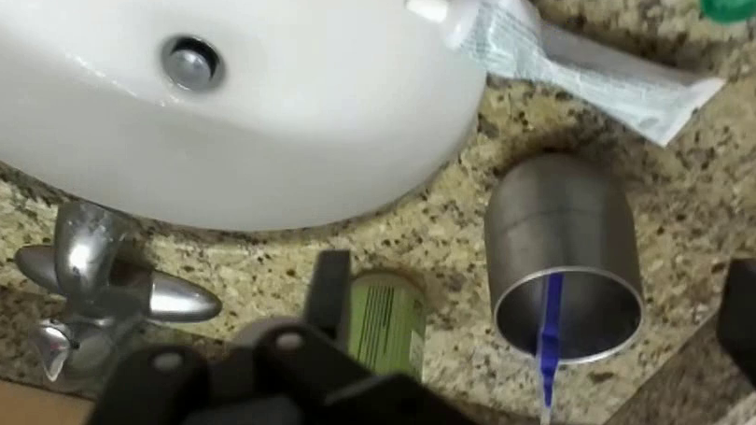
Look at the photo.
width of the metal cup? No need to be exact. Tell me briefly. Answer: It's about 3 inches across.
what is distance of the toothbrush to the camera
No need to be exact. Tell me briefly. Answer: I'd say 16 inches.
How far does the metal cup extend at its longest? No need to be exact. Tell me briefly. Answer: Around 5 inches long.
